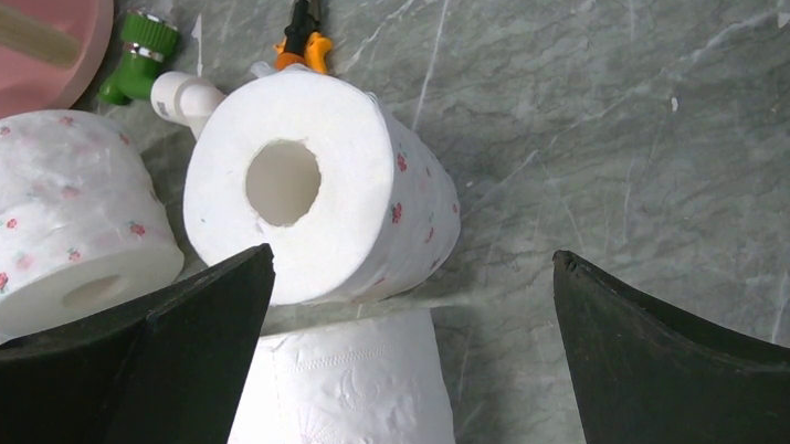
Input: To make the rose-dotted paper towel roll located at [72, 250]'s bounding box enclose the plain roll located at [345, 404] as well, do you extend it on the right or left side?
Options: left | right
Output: right
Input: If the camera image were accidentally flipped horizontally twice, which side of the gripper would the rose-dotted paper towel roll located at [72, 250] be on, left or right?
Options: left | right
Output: left
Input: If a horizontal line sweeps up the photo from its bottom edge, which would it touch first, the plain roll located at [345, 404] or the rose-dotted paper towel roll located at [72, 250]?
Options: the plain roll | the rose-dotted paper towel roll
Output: the plain roll
